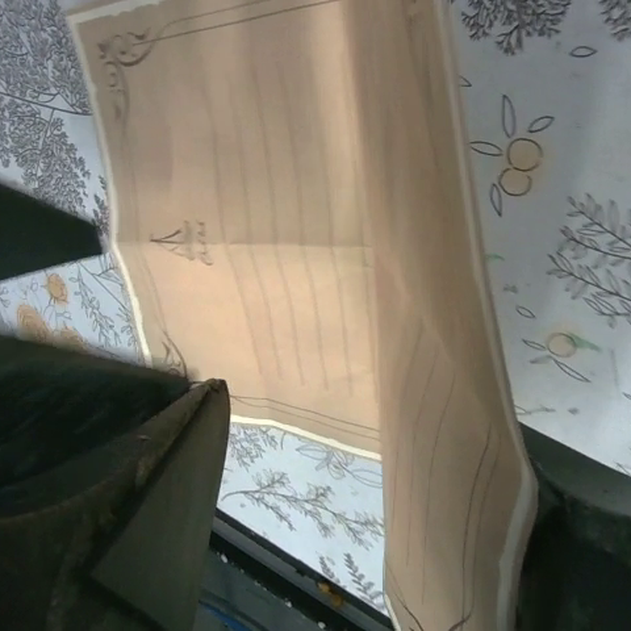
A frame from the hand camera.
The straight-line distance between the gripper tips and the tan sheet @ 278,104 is 10.5 cm.
